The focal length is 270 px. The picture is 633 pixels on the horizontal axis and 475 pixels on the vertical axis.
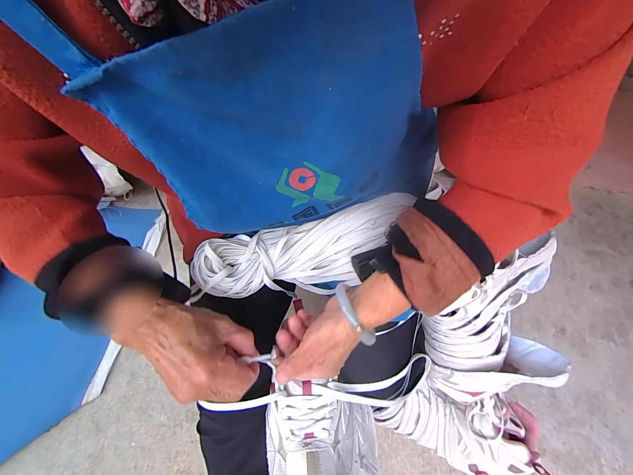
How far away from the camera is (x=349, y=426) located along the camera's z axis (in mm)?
344

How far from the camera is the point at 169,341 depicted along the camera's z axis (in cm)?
23.0

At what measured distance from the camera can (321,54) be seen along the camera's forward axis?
0.528 feet

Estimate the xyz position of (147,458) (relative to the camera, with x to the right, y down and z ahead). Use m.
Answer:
(-0.373, 0.489, 0.591)

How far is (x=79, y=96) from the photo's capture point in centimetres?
17.8

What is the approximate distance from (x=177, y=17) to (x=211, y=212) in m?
0.16

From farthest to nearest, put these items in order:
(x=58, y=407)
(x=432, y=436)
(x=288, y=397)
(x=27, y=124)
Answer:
(x=58, y=407) > (x=432, y=436) > (x=288, y=397) > (x=27, y=124)

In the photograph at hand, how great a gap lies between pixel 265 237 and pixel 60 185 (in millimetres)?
212

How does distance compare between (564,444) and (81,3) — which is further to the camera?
(564,444)

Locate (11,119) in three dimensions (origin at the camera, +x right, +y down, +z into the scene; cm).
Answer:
(-23.0, -8.9, 20.1)

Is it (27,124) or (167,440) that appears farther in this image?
(167,440)

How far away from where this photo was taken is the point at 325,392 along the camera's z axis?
32.4 cm

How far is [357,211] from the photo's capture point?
1.161ft

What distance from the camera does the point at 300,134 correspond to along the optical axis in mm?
212

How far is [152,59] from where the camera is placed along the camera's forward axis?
15.2 cm

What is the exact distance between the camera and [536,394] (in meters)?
0.68

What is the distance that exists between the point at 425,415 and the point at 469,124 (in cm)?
54.4

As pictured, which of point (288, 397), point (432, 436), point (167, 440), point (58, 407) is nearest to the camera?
point (288, 397)

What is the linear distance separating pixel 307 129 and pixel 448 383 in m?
0.52

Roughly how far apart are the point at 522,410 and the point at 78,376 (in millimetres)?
1284

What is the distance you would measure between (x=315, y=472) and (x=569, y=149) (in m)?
0.37

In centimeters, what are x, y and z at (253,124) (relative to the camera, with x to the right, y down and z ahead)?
(-4.8, -8.6, 20.4)

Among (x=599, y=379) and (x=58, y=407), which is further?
(x=58, y=407)
